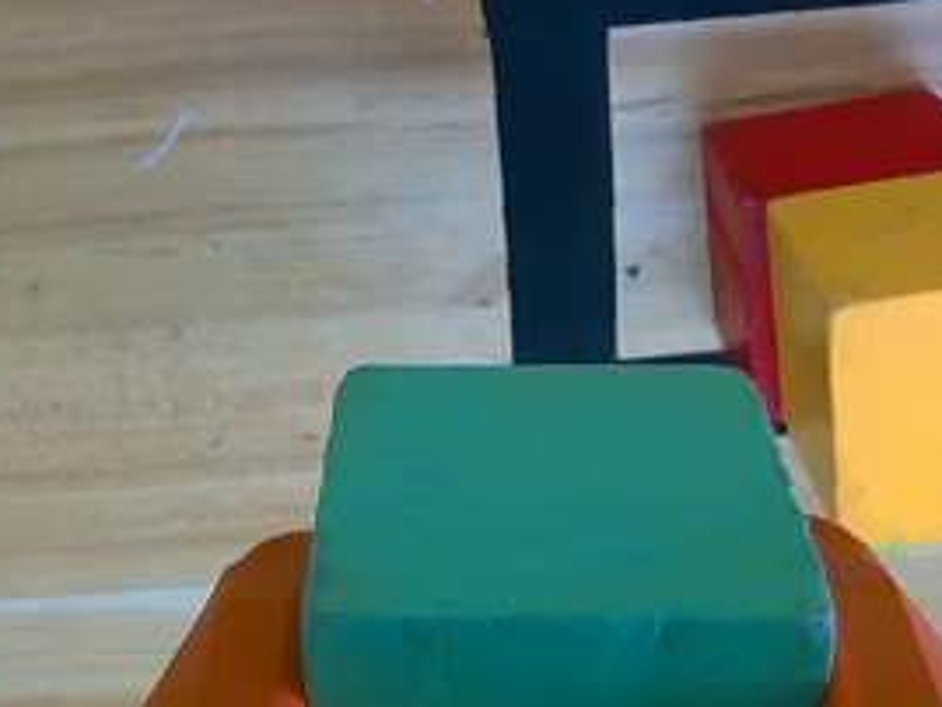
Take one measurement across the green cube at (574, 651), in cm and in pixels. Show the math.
Physical size ~ 4.1 cm
Endpoints: (306, 651), (831, 651)
Apparent size = 831 - 306 = 525 px
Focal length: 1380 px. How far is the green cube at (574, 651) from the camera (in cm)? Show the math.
Distance from the camera = focal length * physical size / apparent size = 1380 * 4.1 / 525 = 10.8 cm
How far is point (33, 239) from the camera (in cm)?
25.4
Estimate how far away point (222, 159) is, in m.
0.246
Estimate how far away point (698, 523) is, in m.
0.116
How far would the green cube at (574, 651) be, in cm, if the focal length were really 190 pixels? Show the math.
Distance from the camera = focal length * physical size / apparent size = 190 * 4.1 / 525 = 1.5 cm
